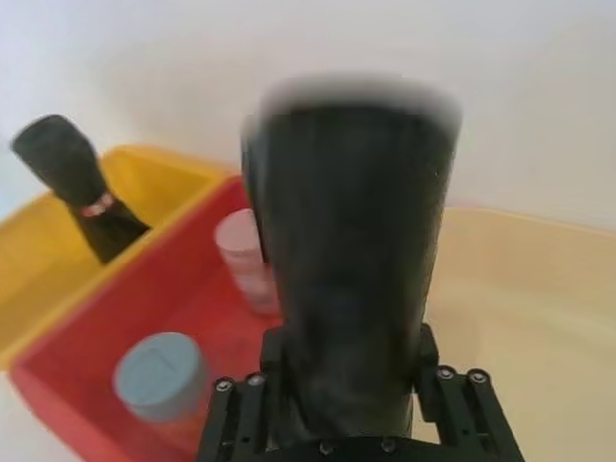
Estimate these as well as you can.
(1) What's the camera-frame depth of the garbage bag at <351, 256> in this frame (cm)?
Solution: 11.9 centimeters
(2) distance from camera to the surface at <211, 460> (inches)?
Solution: 4.6 inches
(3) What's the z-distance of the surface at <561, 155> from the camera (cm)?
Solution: 27.7 centimeters
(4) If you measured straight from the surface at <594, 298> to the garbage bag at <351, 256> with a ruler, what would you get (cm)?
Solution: 27.2 centimeters
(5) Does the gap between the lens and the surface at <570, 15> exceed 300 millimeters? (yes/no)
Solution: No
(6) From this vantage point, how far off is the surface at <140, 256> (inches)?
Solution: 14.5 inches
